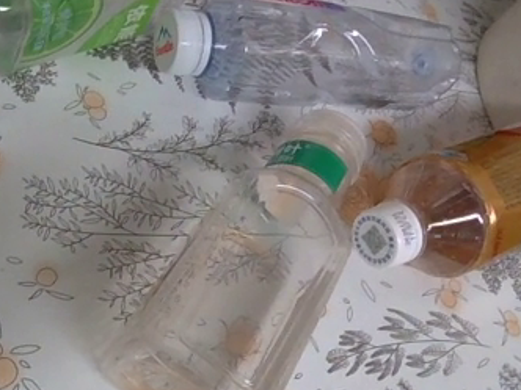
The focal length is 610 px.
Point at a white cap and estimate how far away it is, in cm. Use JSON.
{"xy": [389, 238], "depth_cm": 28.3}
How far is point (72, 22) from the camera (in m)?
0.261
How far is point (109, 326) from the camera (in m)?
0.252
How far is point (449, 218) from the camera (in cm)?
29.0
